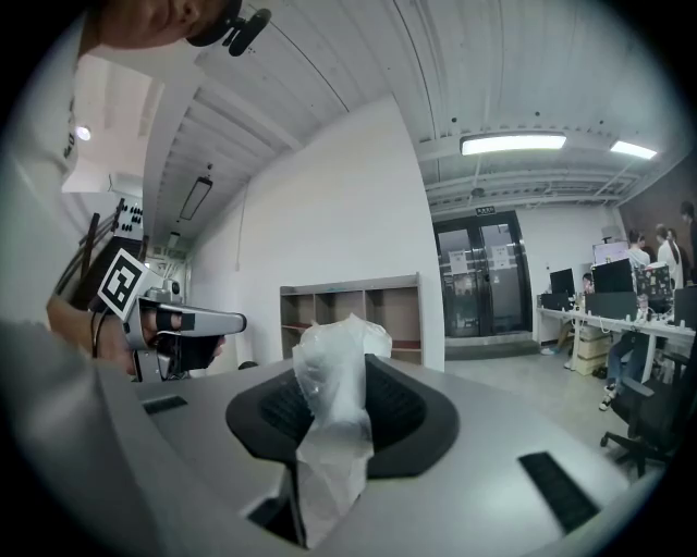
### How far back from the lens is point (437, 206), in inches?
Around 111.9 inches.

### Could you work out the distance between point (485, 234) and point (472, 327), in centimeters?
roughly 188.8 centimeters

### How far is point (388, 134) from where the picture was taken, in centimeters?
Looks like 93.7 centimeters.

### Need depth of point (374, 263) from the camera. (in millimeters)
It's about 908 millimeters away.

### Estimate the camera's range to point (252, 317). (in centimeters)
145.3 centimeters, roughly.

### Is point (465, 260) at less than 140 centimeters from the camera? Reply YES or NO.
NO.

